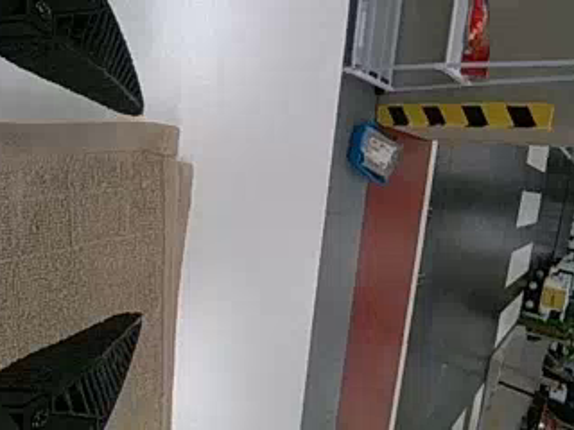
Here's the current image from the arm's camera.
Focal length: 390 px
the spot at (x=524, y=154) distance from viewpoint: 17.3 feet
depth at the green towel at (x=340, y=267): Green towel not found
